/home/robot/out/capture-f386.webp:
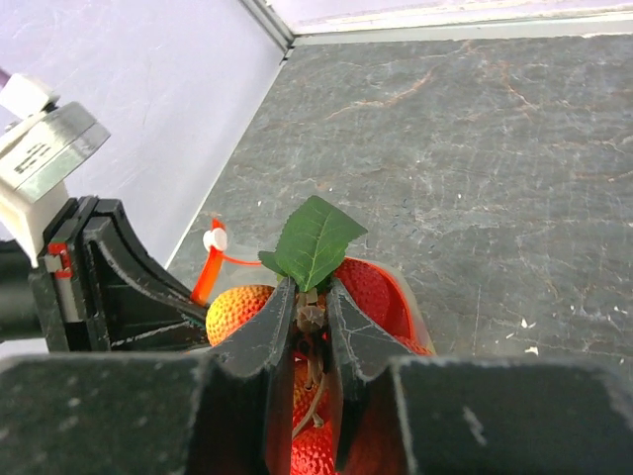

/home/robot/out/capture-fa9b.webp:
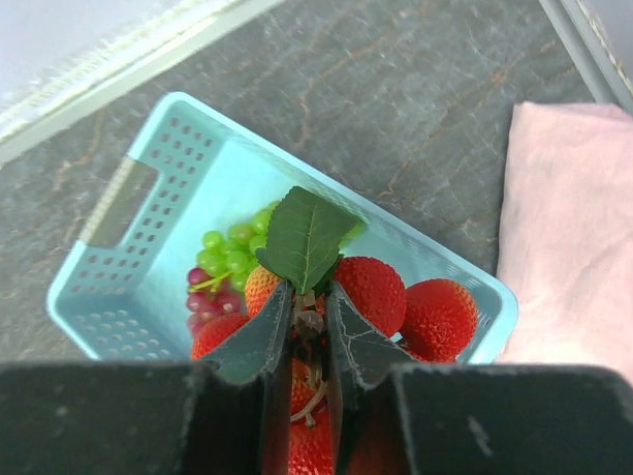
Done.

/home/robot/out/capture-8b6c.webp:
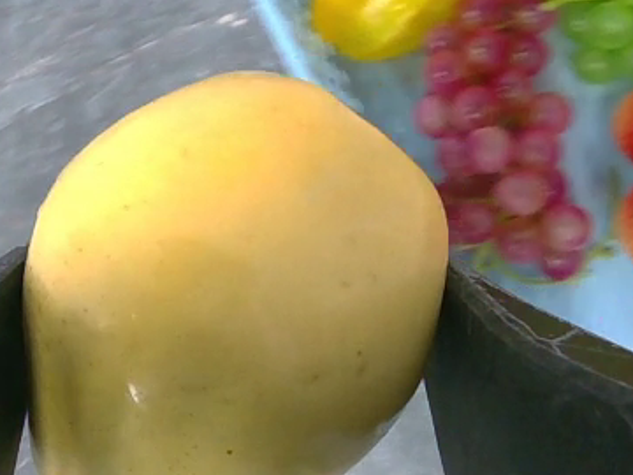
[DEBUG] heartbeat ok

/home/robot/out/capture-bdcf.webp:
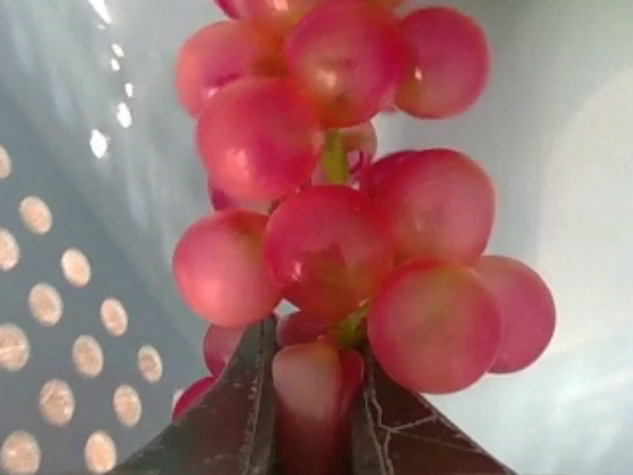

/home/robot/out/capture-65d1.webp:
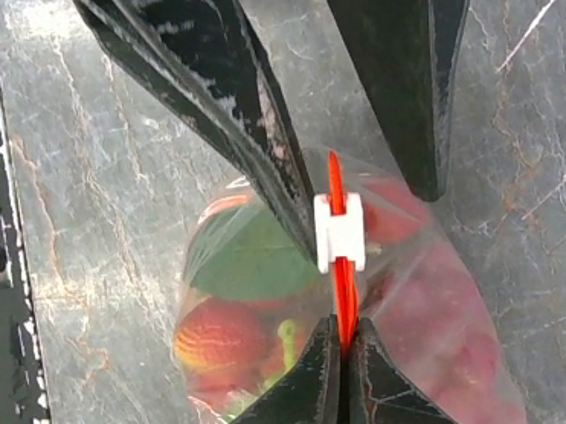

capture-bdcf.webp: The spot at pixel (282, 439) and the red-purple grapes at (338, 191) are 3.7 cm apart.
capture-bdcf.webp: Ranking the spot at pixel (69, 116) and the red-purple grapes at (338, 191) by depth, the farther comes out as the spot at pixel (69, 116).
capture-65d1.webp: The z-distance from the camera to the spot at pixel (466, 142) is 34.7 cm.
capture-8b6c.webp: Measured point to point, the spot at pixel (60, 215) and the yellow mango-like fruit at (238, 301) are 3.4 cm apart.
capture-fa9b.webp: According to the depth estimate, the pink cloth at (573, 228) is 26.8 cm from the camera.
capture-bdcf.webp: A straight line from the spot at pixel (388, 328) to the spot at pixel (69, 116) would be 11.1 cm long.
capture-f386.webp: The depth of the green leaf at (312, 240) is 15.3 cm.
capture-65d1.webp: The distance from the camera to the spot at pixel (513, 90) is 34.1 cm.
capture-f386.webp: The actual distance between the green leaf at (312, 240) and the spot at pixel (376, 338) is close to 7.0 cm.
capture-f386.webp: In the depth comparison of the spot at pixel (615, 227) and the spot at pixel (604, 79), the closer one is the spot at pixel (615, 227).
